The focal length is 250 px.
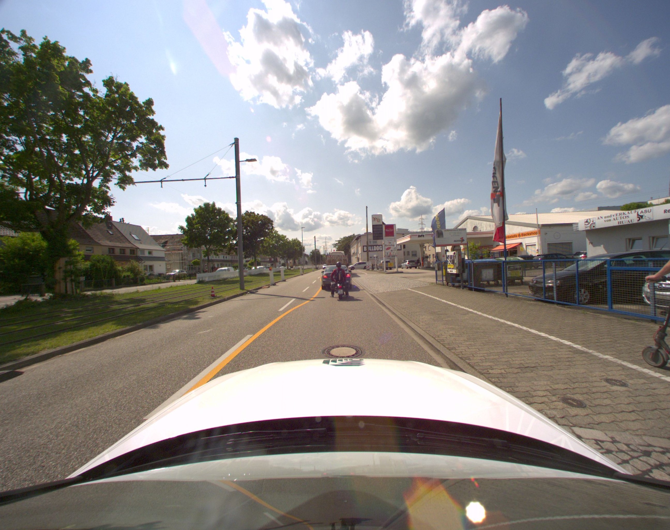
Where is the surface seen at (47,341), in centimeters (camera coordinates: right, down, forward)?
(-676, 177, 579)

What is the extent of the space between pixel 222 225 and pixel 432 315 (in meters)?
29.0

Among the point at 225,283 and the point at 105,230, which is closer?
the point at 225,283

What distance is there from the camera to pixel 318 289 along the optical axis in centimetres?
1551

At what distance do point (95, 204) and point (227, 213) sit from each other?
48.9ft

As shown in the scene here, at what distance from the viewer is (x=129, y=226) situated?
45957 millimetres

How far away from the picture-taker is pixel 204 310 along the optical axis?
387 inches

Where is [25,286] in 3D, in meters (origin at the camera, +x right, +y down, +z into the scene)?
(-29.73, 2.19, 23.75)

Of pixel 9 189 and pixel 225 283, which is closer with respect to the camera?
pixel 9 189

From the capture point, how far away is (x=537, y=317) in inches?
226

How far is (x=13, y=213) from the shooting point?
12526 mm

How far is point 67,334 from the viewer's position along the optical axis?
656 cm

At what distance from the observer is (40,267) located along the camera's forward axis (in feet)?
79.6

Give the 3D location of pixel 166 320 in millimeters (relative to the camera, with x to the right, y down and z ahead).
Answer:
(-5635, 1818, 8152)

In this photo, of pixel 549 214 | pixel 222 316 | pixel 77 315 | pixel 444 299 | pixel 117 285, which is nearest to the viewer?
pixel 222 316

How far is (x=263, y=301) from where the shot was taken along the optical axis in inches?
436

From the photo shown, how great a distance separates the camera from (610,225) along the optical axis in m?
13.2

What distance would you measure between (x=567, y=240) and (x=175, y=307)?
3617 cm

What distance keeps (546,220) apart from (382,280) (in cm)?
2533

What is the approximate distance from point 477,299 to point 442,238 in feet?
22.4

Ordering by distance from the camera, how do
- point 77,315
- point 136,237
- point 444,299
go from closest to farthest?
point 444,299, point 77,315, point 136,237

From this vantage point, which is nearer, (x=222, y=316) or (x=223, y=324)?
(x=223, y=324)

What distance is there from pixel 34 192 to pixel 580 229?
3294 cm
